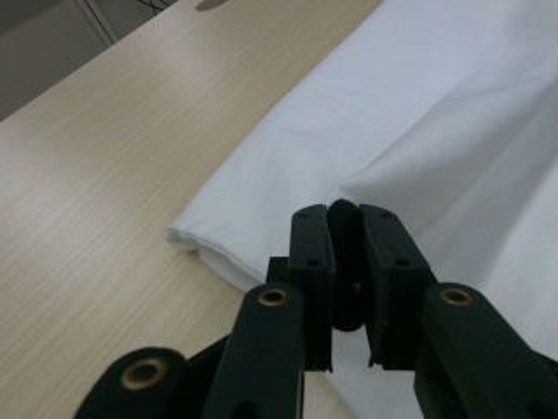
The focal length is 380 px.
is point (429,63) further away than 10 cm from cam
Return a boolean.
Answer: True
Compared with point (122,327), is point (171,149) closer to the camera? Return a boolean.
Answer: False
Compute the depth of point (183,336) in camera coordinates. [cm] Reply in plain English.
Answer: It's about 18.7 cm away.
How much more distant from the viewpoint is point (91,35) than point (178,81)? [cm] Reply in plain English.
Answer: The gap is 116.0 cm.
